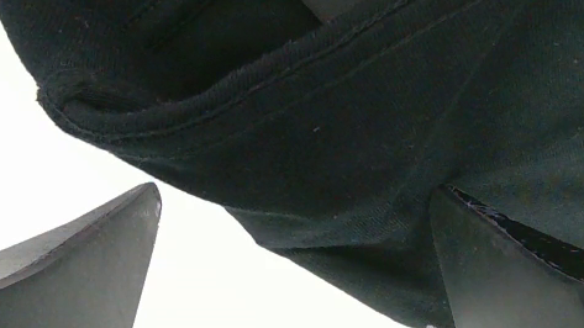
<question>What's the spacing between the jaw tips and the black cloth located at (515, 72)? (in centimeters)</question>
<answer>7.2</answer>
